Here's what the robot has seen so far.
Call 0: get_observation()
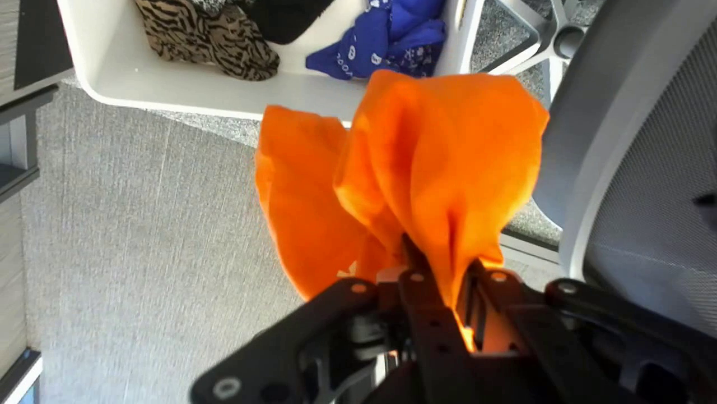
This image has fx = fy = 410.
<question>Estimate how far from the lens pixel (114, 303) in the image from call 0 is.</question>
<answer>Depth: 1664 millimeters.</answer>
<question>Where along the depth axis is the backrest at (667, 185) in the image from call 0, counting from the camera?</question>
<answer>Roughly 390 millimeters.</answer>
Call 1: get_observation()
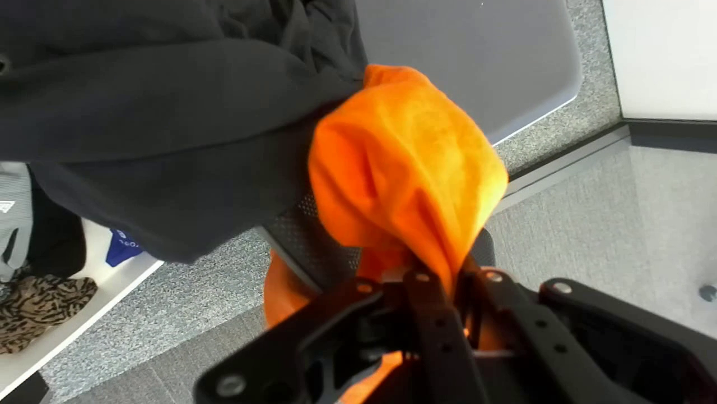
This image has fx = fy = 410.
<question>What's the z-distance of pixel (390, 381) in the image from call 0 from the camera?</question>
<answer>Roughly 88 millimeters from the viewpoint.</answer>
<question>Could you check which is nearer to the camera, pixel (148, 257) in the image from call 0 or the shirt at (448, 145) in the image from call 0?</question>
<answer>Should be the shirt at (448, 145) in the image from call 0.</answer>
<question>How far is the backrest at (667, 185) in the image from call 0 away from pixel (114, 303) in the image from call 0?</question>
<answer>About 1858 millimeters.</answer>
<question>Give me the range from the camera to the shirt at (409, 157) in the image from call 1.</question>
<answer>That's 138 millimeters.</answer>
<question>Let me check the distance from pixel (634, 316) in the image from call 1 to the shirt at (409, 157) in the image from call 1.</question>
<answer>Somewhere around 77 millimeters.</answer>
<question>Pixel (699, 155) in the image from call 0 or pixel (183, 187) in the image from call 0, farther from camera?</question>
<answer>The more distant is pixel (183, 187) in the image from call 0.</answer>
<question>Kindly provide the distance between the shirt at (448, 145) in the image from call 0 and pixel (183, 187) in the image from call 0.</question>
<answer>Roughly 1396 millimeters.</answer>
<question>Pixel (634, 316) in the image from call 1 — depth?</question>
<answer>107 millimeters from the camera.</answer>
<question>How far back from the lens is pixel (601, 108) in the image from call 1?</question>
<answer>Roughly 1597 millimeters from the viewpoint.</answer>
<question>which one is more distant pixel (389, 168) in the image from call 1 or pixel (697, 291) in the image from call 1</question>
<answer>Pixel (697, 291) in the image from call 1 is further away.</answer>
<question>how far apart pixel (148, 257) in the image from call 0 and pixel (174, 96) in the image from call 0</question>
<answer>Around 1284 millimeters.</answer>
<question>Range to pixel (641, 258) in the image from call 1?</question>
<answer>Its depth is about 1826 millimeters.</answer>
